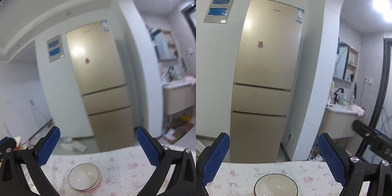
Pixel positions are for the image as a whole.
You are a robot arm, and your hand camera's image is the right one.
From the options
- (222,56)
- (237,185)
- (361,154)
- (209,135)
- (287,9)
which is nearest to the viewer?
(237,185)

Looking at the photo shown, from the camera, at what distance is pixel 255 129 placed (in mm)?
1064

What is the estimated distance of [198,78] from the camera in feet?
3.820

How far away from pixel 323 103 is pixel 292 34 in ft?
2.660

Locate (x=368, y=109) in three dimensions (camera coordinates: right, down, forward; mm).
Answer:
(1281, 181, 1790)

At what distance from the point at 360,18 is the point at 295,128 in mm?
2038

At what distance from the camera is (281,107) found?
1.117 metres

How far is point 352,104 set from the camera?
1.869 meters

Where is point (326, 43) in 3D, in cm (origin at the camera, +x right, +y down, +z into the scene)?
(36.9, -58.9, 121.4)

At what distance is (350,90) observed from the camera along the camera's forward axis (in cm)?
206.8

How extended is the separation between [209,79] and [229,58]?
362 millimetres

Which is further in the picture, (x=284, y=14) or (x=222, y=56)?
(x=222, y=56)

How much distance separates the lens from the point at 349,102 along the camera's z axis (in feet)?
6.883

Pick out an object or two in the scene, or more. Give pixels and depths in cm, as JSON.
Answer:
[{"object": "beige fridge", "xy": [266, 77], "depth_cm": 99.7}, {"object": "pink-patterned cloth", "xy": [238, 176], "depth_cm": 34.3}, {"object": "washbasin cabinet", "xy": [339, 123], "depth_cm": 154.4}]

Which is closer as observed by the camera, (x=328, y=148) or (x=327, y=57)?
(x=328, y=148)

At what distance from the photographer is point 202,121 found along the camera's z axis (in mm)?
1298

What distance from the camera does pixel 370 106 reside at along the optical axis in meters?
1.772

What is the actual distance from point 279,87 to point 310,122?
1.889 ft
